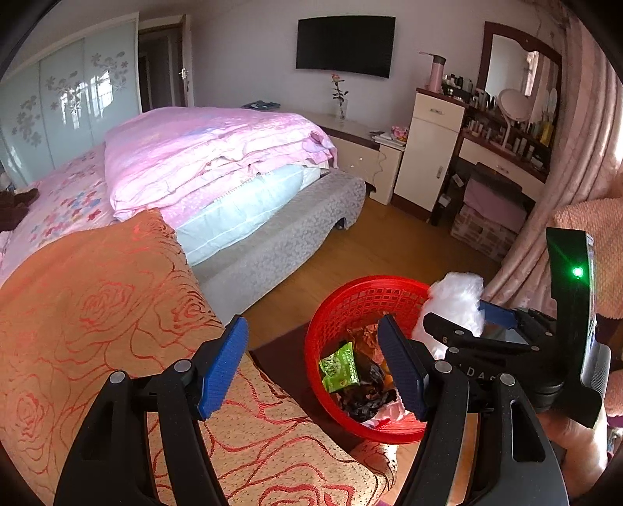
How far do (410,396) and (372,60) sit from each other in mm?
1946

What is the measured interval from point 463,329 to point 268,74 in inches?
107.33

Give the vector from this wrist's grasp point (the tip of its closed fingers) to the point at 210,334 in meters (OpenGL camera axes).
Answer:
(-0.083, -0.027, -0.048)

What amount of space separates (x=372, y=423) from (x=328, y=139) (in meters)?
1.036

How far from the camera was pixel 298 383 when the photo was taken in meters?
0.350

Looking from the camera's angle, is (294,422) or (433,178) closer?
(294,422)

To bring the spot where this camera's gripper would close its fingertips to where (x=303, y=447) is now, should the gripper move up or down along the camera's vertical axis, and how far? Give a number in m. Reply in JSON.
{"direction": "down", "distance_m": 0.088}

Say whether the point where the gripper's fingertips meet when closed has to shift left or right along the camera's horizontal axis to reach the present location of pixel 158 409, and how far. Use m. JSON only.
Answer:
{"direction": "left", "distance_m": 0.044}

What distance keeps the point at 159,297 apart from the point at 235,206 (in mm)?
558

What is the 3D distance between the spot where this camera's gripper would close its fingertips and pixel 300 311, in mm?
787

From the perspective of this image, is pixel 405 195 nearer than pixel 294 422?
No

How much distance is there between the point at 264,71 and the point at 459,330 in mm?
2785

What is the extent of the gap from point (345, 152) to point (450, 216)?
821 millimetres

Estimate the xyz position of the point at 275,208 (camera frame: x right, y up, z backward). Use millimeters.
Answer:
(-129, 182, -842)

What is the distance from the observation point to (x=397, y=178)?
4.478ft

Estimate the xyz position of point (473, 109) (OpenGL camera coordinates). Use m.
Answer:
(0.952, 0.879, -0.963)

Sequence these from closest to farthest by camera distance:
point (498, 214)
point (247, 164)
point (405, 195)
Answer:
point (247, 164), point (498, 214), point (405, 195)

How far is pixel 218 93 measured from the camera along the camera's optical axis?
8.521 ft

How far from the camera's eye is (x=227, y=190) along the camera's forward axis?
676mm

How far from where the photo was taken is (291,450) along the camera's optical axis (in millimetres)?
120

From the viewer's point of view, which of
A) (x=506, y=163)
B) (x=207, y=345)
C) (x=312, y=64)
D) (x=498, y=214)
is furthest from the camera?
(x=312, y=64)

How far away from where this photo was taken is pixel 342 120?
166.8 cm

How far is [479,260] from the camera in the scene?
1164 mm

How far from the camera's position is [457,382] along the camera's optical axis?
0.202ft

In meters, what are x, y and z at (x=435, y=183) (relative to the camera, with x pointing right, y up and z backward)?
(0.718, 0.443, -1.211)

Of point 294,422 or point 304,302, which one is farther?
point 304,302

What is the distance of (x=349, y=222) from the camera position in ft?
3.918
